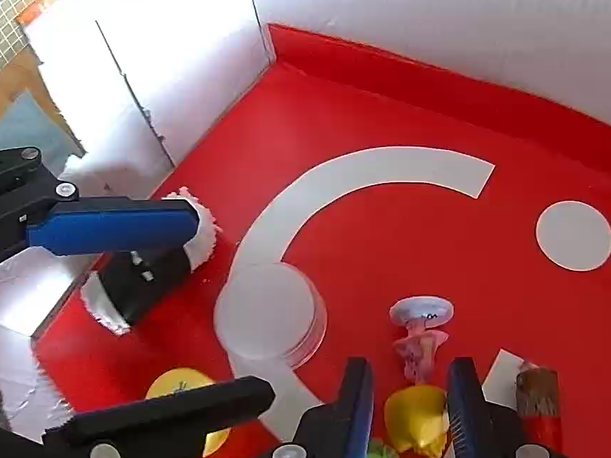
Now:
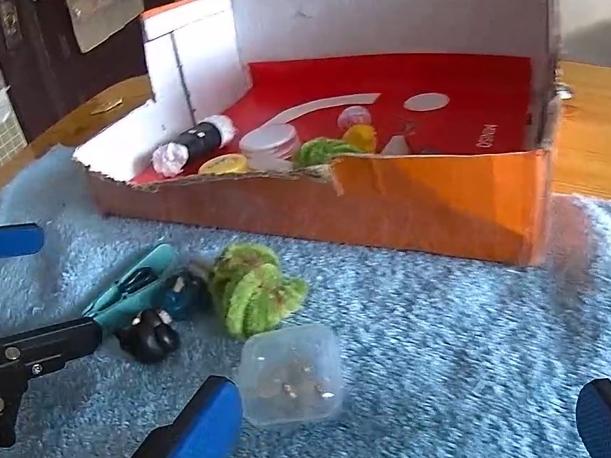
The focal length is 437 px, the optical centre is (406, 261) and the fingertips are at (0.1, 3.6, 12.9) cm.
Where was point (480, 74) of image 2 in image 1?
out of view
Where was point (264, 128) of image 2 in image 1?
[267, 244]
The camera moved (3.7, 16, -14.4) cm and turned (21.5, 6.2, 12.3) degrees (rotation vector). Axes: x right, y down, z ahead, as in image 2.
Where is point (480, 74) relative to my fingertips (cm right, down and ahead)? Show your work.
Same point in image 1: out of view, so can't triangulate
Estimated depth ≈ 31.8 cm
Right of the camera ≈ 5.8 cm
Down from the camera ≈ -14.7 cm
From the fingertips = (right, down, depth) − fingertips = (5.8, -14.7, 31.8) − (0.1, 3.6, 12.9) = (5.7, -18.3, 18.9) cm
Between the fingers? no
